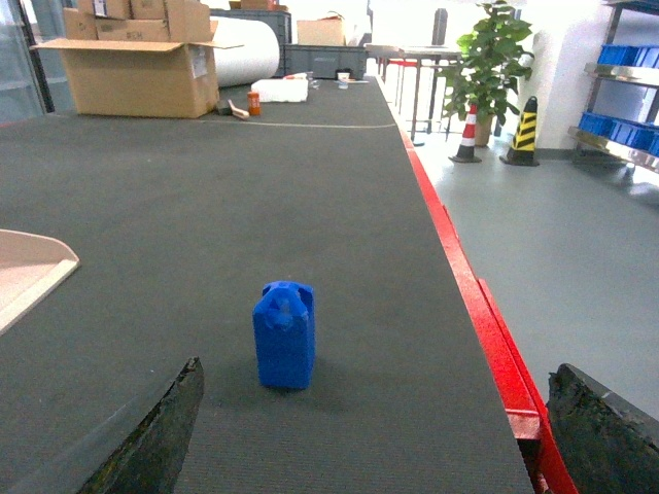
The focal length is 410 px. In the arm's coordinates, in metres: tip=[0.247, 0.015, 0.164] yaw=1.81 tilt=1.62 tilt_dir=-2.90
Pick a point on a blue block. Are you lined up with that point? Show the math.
Blue block: at (284, 336)
Spot straight below the gripper: below the picture
Gap right in the picture: about -0.056 m
Gap up in the picture: about 0.189 m
Picture right, in the arm's axes = (cos(yaw), sin(yaw)) = (cos(1.81), sin(1.81)) = (-0.237, 0.972)
Picture up, in the arm's axes = (-sin(yaw), cos(yaw)) = (-0.972, -0.237)
Move = gap right * picture right + gap up * picture up = -0.056 * (-0.237, 0.972) + 0.189 * (-0.972, -0.237) = (-0.170, -0.099) m
New position = tip + move = (0.247, 0.015) + (-0.170, -0.099) = (0.077, -0.084) m
Distance to move = sqrt((-0.170)^2 + (-0.099)^2) = 0.197 m
Lined up (within 0.02 m)? 0.197 >= 0.02, so no
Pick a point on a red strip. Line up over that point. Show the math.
Red strip: at (469, 300)
Spot straight below the gripper: below the picture
Gap right in the picture: about 0.145 m
Gap up in the picture: about 0.344 m
Picture right, in the arm's axes = (cos(yaw), sin(yaw)) = (cos(1.81), sin(1.81)) = (-0.237, 0.972)
Picture up, in the arm's axes = (-sin(yaw), cos(yaw)) = (-0.972, -0.237)
Move = gap right * picture right + gap up * picture up = 0.145 * (-0.237, 0.972) + 0.344 * (-0.972, -0.237) = (-0.369, 0.059) m
New position = tip + move = (0.247, 0.015) + (-0.369, 0.059) = (-0.122, 0.074) m
Distance to move = sqrt((-0.369)^2 + 0.059^2) = 0.374 m
Lined up to begin with (within 0.02 m)? 0.374 >= 0.02, so no
